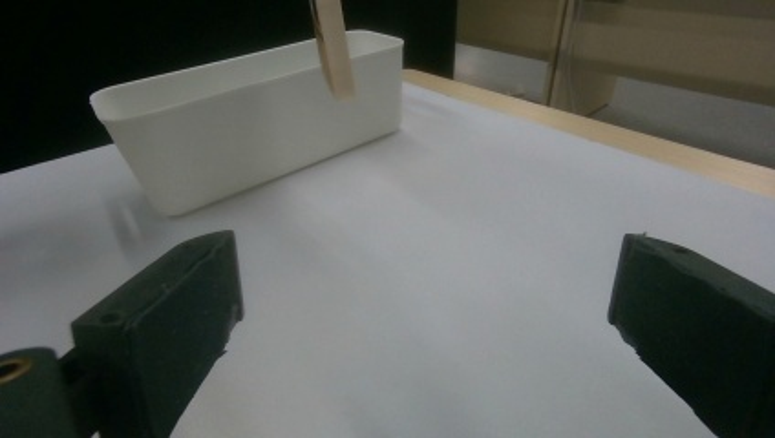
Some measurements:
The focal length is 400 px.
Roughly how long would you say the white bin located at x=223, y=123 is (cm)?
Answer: about 26.0 cm
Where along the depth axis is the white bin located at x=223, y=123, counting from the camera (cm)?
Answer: about 32.5 cm
